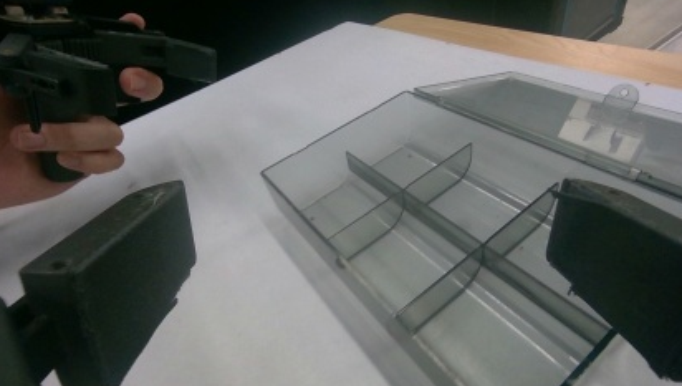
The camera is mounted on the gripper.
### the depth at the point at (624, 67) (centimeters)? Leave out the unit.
33.6

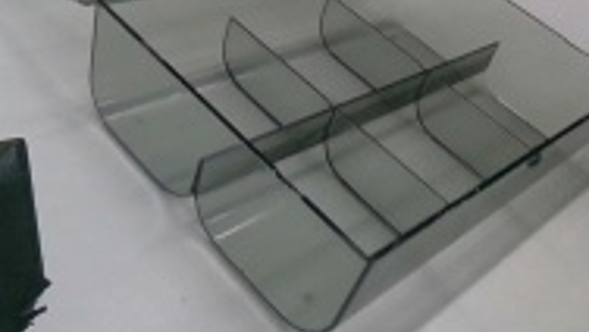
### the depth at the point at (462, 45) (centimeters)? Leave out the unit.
33.1

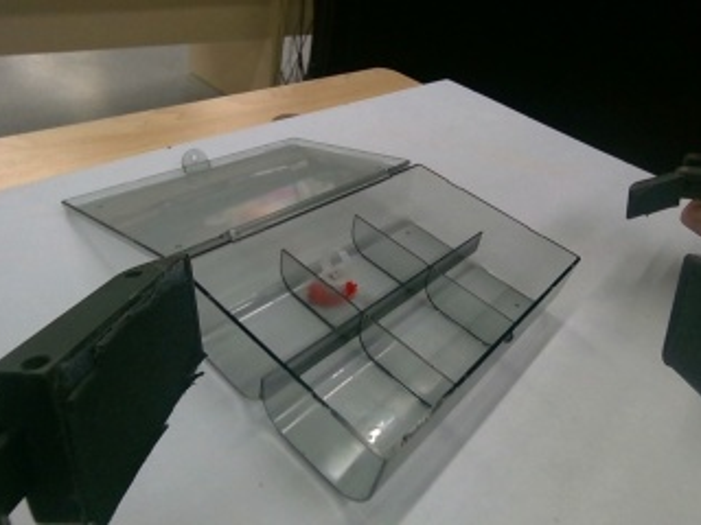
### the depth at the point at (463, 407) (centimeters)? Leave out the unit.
23.0

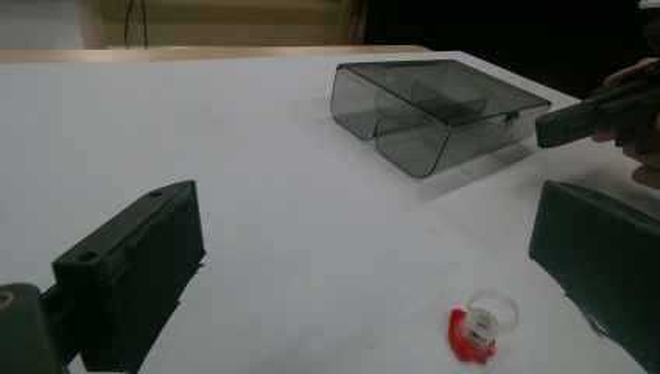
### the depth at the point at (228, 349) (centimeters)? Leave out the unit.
13.2

